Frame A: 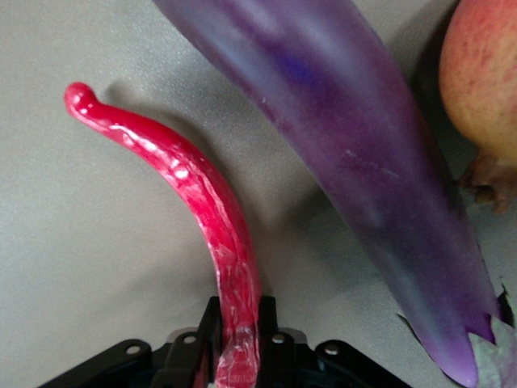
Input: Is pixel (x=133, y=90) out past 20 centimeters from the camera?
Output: no
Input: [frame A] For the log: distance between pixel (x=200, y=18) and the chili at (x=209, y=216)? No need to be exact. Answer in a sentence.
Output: They're about 7 centimeters apart.
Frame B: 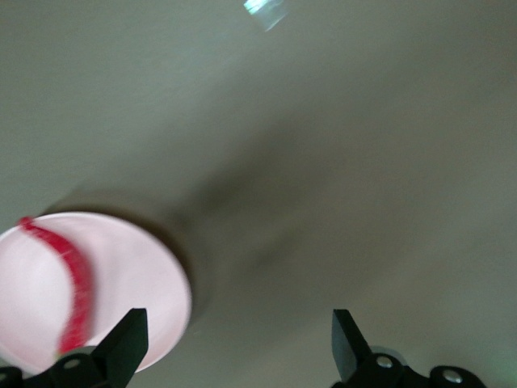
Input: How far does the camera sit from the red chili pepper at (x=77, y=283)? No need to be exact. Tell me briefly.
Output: Approximately 31 centimeters.
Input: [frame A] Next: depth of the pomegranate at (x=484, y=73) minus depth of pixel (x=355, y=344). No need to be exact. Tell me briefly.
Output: -9 centimeters, approximately.
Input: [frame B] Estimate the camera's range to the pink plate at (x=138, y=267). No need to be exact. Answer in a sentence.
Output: It's 32 centimeters away.
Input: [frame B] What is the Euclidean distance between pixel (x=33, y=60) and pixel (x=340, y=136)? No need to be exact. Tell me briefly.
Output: Roughly 28 centimeters.
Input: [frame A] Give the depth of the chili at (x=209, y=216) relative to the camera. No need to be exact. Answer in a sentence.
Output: It's roughly 12 centimeters from the lens.
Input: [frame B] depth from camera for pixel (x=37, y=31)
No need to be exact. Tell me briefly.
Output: Estimated at 25 centimeters.
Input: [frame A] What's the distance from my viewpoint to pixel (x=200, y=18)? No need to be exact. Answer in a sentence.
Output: It's 8 centimeters away.
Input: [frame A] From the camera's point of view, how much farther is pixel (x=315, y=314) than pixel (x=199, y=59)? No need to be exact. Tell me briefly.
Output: Roughly 4 centimeters farther from the camera.
